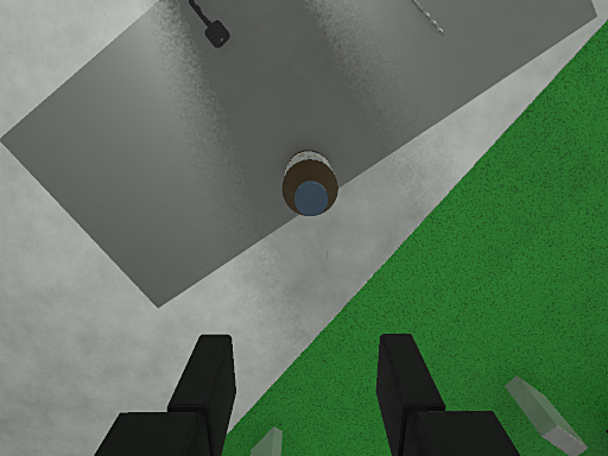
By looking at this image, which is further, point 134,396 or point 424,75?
point 134,396

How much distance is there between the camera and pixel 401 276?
1.445 meters

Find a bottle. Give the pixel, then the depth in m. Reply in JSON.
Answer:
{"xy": [310, 190], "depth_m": 0.315}

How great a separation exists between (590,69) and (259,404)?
1.851 meters

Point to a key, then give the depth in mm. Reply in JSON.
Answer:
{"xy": [213, 27], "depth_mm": 397}

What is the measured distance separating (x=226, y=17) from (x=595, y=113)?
4.624 feet

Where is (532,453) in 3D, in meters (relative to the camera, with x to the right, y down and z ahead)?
(1.135, 1.117, 1.763)

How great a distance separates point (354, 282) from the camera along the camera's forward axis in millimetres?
504

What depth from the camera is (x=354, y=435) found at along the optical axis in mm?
1717

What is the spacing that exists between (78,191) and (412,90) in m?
0.437

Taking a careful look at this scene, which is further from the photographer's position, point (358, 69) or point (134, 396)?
point (134, 396)

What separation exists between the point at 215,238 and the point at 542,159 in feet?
4.300

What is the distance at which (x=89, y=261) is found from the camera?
0.491 metres

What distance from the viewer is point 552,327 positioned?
1529mm

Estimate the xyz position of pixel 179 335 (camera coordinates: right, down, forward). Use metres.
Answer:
(-0.185, 0.160, 0.530)

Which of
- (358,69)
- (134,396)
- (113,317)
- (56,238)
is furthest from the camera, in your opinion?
(134,396)

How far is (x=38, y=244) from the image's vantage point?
0.482 m

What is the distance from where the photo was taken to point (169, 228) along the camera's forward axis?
0.476 metres

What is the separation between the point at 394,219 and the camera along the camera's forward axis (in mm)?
475
